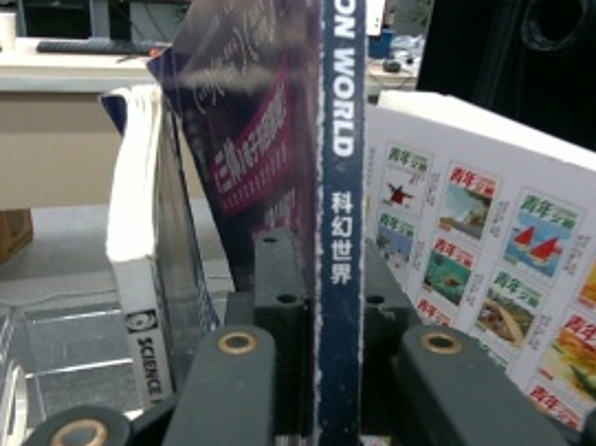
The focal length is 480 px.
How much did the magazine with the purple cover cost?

I can't tell its price from the photo.

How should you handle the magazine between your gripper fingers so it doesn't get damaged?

Hold it firmly but gently, and move it slowly so its cover and pages don't bend or catch on the ones beside it.

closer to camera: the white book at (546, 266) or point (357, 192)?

point (357, 192)

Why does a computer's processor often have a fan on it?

The fan blows away the heat the processor makes, so that it doesn't overheat.

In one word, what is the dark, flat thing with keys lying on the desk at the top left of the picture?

Keyboard

